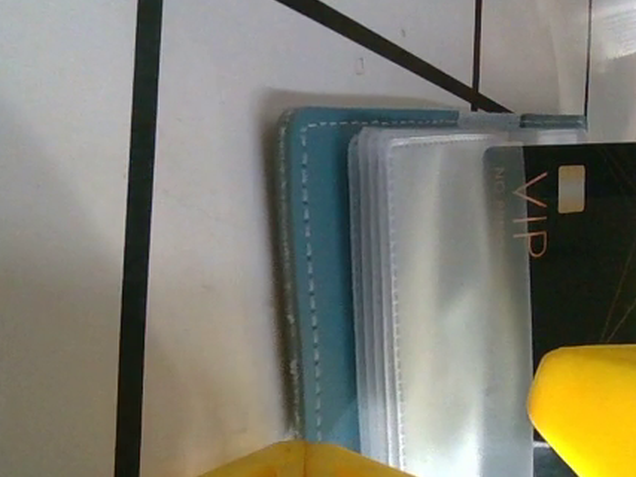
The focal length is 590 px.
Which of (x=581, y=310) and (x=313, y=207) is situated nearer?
(x=313, y=207)

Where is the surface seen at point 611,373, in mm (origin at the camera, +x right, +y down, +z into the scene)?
(49, 23, 100)

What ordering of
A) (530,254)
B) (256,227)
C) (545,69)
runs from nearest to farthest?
1. (256,227)
2. (530,254)
3. (545,69)

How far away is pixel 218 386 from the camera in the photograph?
8.8cm

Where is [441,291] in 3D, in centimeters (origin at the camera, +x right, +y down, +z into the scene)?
(2.4, 1.1, 11.7)

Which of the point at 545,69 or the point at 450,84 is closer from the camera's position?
the point at 450,84

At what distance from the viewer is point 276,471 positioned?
0.258ft

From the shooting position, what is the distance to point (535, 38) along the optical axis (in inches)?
7.41

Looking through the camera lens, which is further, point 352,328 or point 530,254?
point 530,254

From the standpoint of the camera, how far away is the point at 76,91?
0.070 metres

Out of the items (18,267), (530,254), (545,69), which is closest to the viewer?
(18,267)

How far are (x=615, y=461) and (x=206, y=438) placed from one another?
0.067 m

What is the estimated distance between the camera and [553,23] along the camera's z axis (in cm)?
20.1

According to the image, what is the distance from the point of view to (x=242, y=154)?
0.091 meters

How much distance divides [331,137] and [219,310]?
34 mm

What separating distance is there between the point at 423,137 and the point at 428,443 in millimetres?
60

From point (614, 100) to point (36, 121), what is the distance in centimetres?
26.4

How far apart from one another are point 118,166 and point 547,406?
0.087m

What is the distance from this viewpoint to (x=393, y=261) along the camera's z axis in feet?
0.342

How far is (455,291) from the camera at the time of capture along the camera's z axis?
0.121 m

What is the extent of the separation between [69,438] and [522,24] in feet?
0.552

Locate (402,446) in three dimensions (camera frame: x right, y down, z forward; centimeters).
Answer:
(1.6, 3.9, 11.1)

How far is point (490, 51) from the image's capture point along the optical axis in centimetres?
16.2
